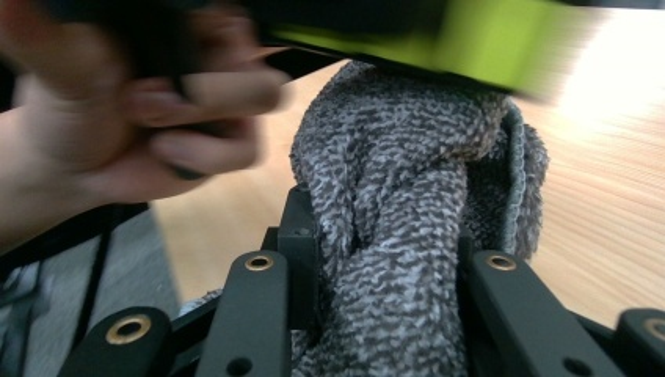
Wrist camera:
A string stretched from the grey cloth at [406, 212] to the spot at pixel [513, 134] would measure 43 mm.
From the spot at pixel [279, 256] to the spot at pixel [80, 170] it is 114 mm.
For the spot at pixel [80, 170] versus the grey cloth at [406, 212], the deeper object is the spot at pixel [80, 170].
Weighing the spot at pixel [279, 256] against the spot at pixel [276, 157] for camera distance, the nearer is the spot at pixel [279, 256].
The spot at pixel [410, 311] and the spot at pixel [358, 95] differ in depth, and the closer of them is the spot at pixel [410, 311].
